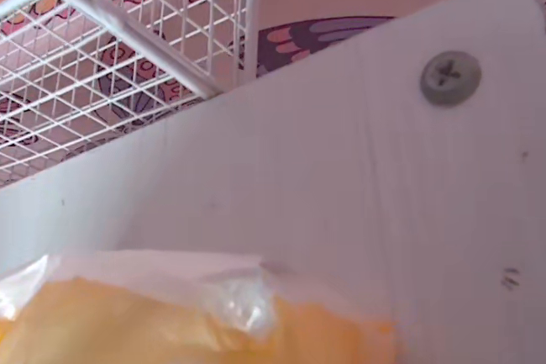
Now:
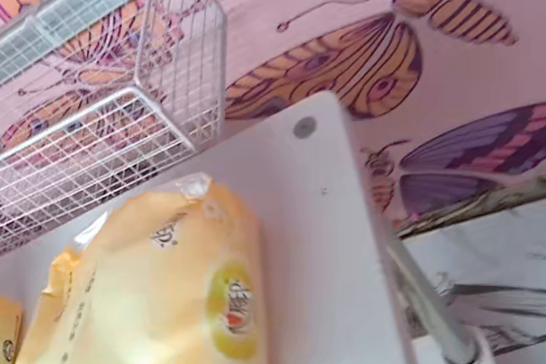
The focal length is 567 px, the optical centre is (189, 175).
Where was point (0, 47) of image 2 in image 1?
out of view
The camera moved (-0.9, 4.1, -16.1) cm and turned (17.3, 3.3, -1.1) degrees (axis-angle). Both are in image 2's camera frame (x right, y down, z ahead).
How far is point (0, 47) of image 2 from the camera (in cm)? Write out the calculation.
Same point in image 1: out of view, so can't triangulate
Depth by eye ≈ 46.7 cm
